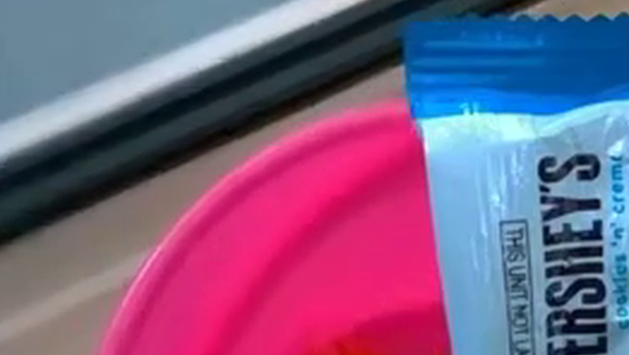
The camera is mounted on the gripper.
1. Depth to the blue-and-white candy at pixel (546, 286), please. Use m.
0.093
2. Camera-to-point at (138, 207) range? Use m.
0.283
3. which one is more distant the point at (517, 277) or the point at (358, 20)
point at (358, 20)
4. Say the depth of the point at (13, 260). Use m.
0.279
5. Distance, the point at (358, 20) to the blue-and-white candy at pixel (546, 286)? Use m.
0.209
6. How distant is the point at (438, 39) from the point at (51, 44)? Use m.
1.276
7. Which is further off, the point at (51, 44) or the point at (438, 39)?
point at (51, 44)
